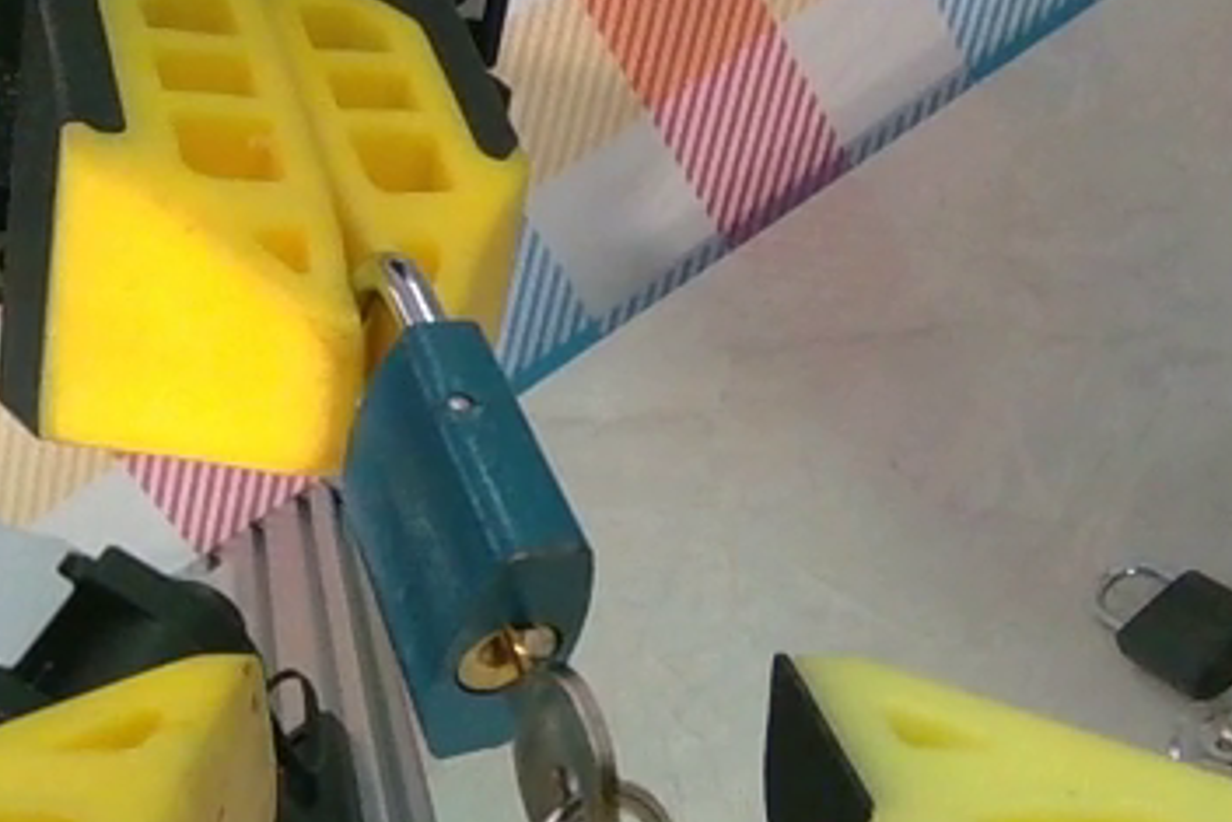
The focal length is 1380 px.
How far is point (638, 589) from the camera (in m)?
0.54
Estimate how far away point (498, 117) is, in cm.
15.8
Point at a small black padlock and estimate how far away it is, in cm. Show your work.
Pixel: (1195, 631)
Endpoints: (1155, 676), (1208, 577)
Size in pixels = √((1208 − 1155)² + (676 − 577)²) = 112 px
Physical size ≈ 3.2 cm
Distance = focal length × physical size ÷ size in pixels = 1380 × 3.2 ÷ 112 = 39.4 cm
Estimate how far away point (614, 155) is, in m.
0.77
